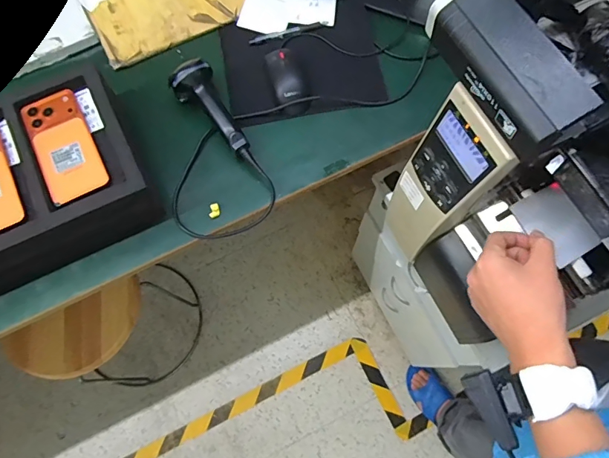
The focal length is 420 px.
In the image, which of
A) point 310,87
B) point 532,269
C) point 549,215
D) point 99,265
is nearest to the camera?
point 532,269

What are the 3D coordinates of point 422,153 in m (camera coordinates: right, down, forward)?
(0.140, -0.089, 0.494)

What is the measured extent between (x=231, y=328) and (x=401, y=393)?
55.0 centimetres

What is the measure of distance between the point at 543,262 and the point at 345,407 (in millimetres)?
958

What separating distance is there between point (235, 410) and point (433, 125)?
3.446 feet

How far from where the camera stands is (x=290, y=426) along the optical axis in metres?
1.206

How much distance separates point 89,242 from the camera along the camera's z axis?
1.888 ft

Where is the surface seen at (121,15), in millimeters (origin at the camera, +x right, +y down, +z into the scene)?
(-317, -369, 719)

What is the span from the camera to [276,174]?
64.4cm

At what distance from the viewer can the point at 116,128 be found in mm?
568

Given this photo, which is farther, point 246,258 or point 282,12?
point 246,258

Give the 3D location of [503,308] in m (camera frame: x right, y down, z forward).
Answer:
(0.191, 0.077, 0.400)

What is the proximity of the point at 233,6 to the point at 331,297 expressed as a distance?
2.872 ft

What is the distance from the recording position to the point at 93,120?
22.72 inches

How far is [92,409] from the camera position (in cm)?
122.1

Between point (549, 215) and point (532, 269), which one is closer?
point (532, 269)

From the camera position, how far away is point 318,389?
123.4cm

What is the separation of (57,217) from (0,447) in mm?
1048

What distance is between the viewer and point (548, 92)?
0.335 m

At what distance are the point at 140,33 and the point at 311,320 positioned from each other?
0.907 meters

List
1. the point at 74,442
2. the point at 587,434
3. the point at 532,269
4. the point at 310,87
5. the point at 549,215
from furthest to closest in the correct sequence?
the point at 74,442, the point at 310,87, the point at 549,215, the point at 532,269, the point at 587,434

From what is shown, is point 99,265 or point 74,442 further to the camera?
point 74,442

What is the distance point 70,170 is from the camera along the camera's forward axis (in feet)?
1.801
